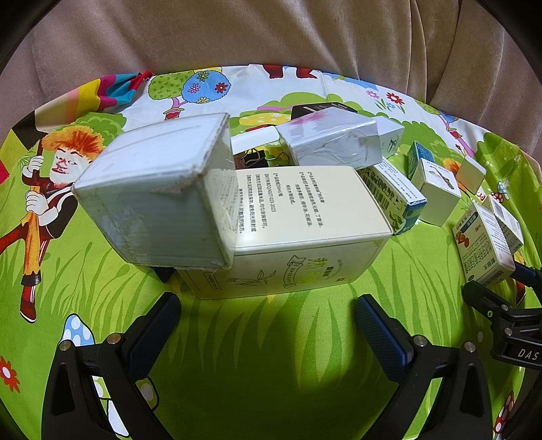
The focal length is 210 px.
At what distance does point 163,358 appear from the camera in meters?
0.091

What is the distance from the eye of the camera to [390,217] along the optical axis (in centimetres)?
14.1

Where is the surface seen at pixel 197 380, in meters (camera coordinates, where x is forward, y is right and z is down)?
(0.085, -0.036, 0.076)

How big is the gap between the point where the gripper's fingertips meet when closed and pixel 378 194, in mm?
111

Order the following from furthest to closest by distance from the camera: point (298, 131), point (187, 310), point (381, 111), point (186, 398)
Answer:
point (381, 111)
point (298, 131)
point (187, 310)
point (186, 398)

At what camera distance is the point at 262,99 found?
0.319 metres

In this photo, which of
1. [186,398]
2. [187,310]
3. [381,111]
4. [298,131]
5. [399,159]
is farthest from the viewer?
[381,111]

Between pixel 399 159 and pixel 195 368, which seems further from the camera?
pixel 399 159

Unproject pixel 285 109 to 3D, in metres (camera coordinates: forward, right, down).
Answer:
(0.300, 0.030, -0.205)

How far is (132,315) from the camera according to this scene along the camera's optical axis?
0.104 m

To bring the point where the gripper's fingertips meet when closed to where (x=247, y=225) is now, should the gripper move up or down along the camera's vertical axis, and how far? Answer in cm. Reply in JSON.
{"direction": "up", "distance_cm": 3.8}

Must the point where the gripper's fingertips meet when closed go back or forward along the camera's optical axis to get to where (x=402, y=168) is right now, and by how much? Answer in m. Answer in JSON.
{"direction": "forward", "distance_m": 0.075}

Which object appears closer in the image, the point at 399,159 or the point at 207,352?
the point at 207,352

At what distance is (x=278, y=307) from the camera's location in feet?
0.369

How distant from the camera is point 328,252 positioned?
0.275 ft

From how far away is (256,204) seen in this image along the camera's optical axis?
0.089 m

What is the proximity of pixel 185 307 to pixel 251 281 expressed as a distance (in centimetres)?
4.7

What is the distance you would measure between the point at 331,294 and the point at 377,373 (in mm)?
56

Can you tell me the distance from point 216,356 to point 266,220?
0.075 m

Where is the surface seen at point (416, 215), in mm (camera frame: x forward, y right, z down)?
(129, 112, -15)

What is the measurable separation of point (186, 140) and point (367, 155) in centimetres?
12.4

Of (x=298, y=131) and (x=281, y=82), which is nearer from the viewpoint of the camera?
(x=298, y=131)

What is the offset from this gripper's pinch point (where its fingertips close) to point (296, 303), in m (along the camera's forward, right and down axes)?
(-0.017, 0.017, 0.005)

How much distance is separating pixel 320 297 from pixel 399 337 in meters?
0.055

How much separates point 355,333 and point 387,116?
37.5cm

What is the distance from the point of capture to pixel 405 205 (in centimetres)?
12.0

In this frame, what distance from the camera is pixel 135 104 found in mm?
295
